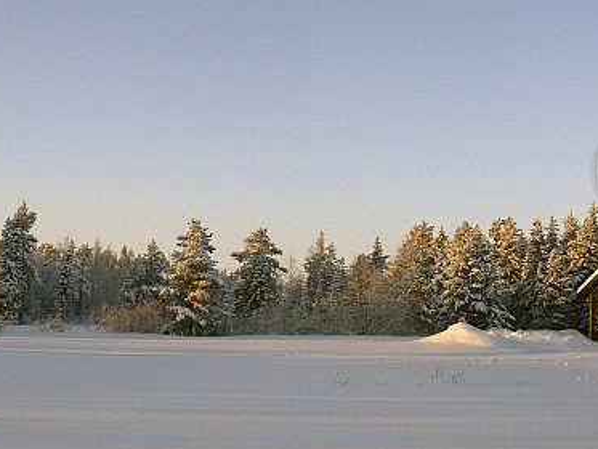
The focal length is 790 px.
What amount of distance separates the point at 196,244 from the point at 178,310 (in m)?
3.80

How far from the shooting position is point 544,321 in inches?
2216

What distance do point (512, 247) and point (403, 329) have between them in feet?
41.6

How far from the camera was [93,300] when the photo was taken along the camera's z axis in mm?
80657

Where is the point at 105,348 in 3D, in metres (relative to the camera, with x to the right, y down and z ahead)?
(-6.78, 4.32, 28.14)

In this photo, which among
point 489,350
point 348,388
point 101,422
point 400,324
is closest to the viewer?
point 101,422

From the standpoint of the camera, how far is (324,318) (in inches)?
1998

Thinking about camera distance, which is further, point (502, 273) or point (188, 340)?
point (502, 273)

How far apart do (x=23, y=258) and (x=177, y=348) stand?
38.1 metres

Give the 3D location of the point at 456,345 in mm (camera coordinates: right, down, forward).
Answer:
(6947, 5320, 35280)

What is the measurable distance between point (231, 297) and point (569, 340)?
22.8 m

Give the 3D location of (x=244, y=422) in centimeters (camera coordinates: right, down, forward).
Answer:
(-73, 266, 1091)

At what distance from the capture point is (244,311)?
60029mm

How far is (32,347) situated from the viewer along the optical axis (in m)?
27.9

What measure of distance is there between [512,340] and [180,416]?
96.5 ft

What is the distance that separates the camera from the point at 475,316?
53.7 meters

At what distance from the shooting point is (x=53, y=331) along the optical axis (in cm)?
4361

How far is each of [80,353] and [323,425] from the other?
1611cm

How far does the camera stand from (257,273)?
60.3 m

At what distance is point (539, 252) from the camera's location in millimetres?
61323

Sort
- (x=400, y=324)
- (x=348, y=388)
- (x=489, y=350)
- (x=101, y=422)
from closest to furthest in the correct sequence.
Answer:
(x=101, y=422), (x=348, y=388), (x=489, y=350), (x=400, y=324)

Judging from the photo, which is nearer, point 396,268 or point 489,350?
point 489,350
